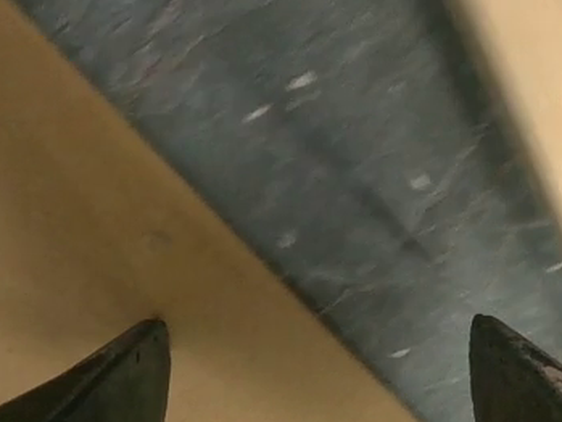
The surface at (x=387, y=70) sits 13.1 centimetres from the camera.
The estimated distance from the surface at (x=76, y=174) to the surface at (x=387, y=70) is 6.3 centimetres.
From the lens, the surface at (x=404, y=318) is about 15.9 centimetres away.
